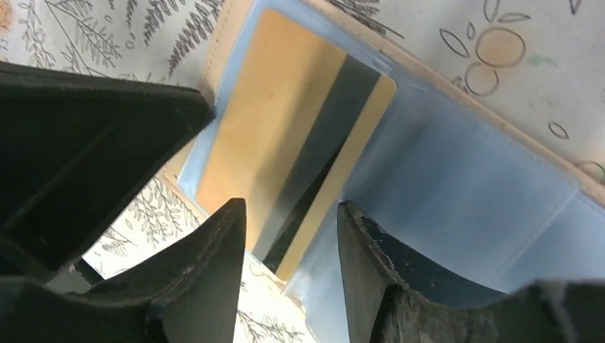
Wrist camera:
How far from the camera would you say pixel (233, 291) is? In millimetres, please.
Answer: 118 millimetres.
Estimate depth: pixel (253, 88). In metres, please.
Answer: 0.16 metres.
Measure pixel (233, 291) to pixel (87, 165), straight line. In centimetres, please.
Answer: 7 centimetres.
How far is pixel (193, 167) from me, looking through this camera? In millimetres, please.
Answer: 184 millimetres.
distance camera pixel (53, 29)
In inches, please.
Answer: 8 inches.
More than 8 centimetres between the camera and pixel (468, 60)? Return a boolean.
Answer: True
